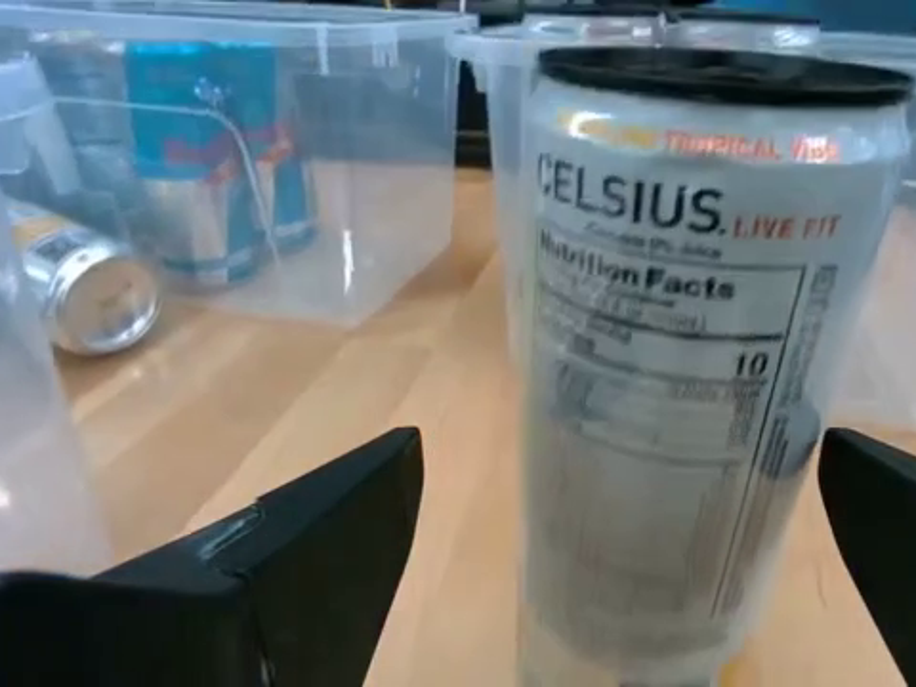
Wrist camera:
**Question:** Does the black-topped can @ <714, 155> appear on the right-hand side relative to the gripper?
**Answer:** Yes.

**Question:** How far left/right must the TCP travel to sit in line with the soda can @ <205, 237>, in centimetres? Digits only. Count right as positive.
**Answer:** -19.7

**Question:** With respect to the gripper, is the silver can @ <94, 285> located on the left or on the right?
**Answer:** left

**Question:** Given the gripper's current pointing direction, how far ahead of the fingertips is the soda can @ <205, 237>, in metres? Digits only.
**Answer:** 0.238

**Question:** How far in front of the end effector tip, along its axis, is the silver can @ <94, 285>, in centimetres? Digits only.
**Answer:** 18.2

